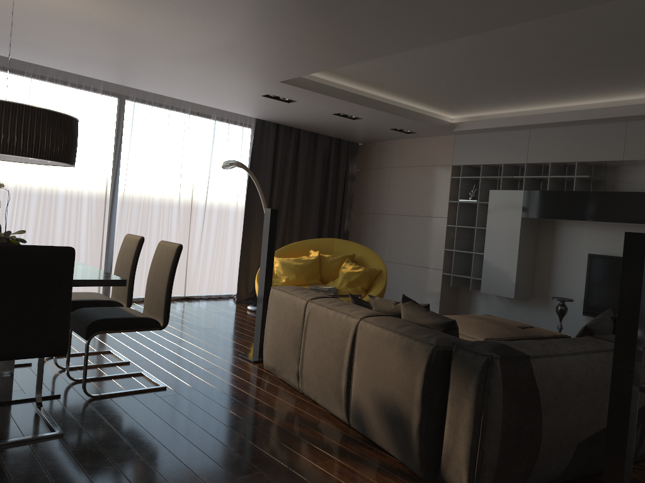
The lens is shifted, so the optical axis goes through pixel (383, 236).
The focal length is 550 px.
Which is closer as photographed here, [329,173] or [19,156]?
[19,156]

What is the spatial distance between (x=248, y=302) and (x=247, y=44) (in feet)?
13.9

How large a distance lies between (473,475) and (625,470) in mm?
640

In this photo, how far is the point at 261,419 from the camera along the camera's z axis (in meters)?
3.27

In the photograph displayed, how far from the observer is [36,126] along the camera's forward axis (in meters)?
3.21

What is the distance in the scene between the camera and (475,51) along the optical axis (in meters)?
4.51

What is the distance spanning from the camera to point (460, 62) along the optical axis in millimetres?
4828

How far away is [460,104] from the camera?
21.0ft

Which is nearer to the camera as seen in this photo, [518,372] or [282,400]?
[518,372]

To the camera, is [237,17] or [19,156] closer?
[19,156]

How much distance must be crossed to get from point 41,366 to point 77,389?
420 mm

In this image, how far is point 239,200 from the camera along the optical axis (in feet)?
25.9

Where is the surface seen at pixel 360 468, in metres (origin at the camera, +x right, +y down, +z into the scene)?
(-0.11, 1.15, 2.73)

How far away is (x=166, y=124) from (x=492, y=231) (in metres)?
4.28

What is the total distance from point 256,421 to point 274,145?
5.28 metres

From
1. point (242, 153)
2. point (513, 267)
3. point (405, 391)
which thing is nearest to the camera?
point (405, 391)

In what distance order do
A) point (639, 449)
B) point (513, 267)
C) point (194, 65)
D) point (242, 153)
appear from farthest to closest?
point (242, 153), point (513, 267), point (194, 65), point (639, 449)

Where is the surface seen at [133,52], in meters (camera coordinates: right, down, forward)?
(-2.13, -1.57, 4.74)

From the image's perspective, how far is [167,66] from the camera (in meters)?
5.12

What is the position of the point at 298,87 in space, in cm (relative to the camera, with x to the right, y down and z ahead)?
(-83, -147, 548)

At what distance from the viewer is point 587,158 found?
596cm

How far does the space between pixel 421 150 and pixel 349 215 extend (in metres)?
1.90

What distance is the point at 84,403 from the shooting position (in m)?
3.28
